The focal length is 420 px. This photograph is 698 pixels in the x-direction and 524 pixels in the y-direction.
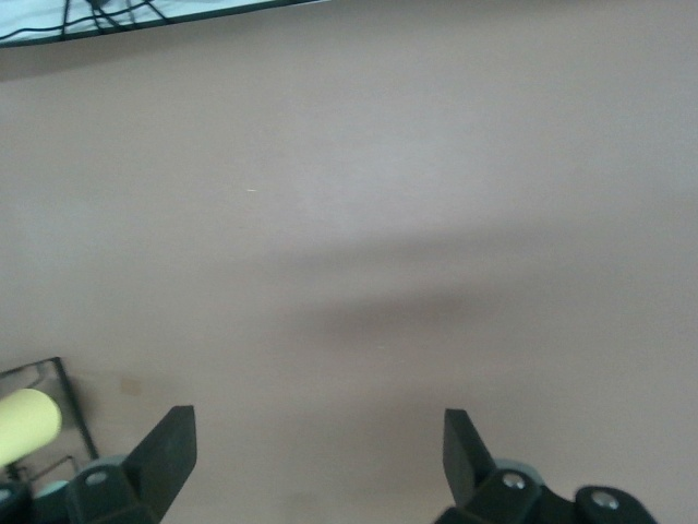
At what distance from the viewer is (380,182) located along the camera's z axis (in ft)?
1.716

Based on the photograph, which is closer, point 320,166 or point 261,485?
point 320,166

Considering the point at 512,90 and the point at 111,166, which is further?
the point at 111,166

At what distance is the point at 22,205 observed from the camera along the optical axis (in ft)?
1.831

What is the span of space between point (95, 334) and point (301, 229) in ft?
1.062

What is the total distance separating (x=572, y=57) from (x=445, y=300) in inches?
12.73

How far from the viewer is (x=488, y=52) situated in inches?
19.46

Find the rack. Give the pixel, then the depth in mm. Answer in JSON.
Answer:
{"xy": [70, 395], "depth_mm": 590}

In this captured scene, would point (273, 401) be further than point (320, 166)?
Yes

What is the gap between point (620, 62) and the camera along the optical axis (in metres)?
0.486

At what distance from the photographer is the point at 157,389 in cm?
58.1

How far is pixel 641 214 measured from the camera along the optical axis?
507 mm

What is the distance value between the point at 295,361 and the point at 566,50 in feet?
1.659

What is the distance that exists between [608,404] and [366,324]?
1.076 feet

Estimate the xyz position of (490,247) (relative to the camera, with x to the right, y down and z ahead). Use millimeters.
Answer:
(172, -20, 524)

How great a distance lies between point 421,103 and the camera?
19.96 inches

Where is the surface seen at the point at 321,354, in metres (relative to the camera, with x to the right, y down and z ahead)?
(-0.040, 0.119, 0.558)

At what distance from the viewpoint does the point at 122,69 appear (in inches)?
20.68

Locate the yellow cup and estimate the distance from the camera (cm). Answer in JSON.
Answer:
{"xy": [27, 426], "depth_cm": 48.7}
